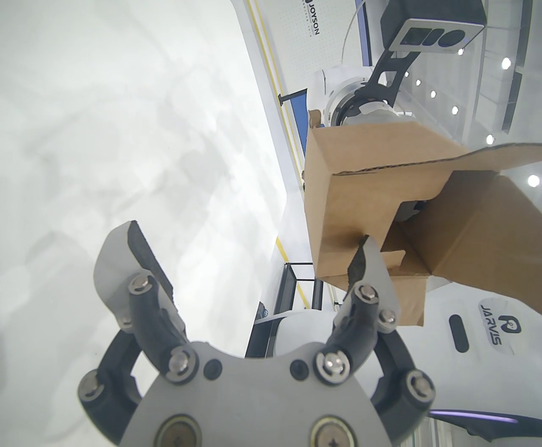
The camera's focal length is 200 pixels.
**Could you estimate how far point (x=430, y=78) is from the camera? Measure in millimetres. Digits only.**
4580

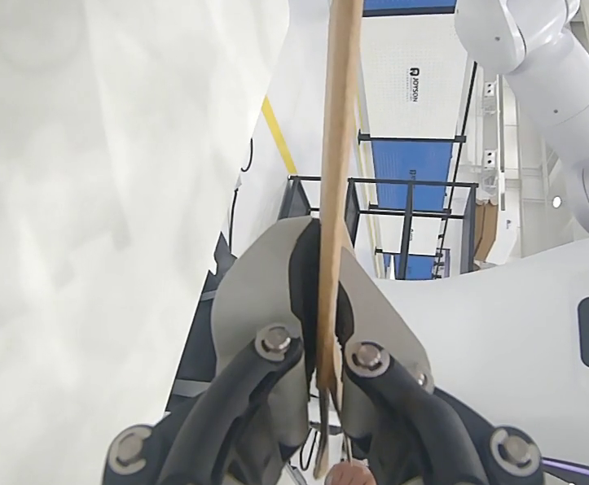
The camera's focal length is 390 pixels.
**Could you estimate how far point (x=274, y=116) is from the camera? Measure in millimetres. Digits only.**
2167

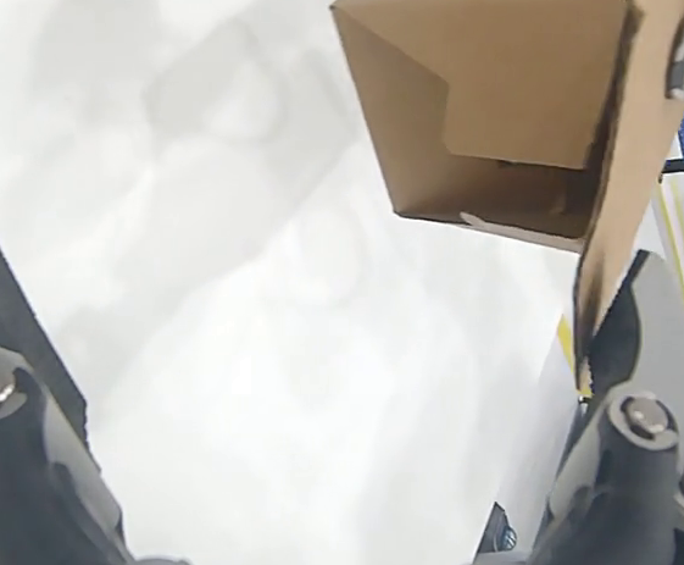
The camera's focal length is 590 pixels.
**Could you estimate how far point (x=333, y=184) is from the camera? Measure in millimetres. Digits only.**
337

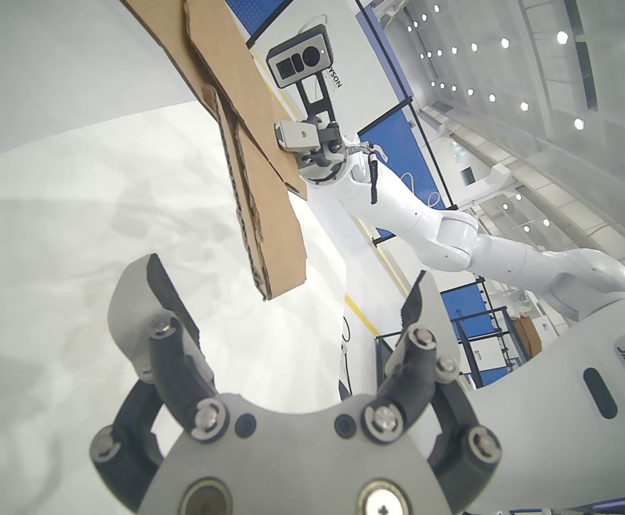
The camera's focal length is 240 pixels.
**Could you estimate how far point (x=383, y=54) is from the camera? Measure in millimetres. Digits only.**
2146

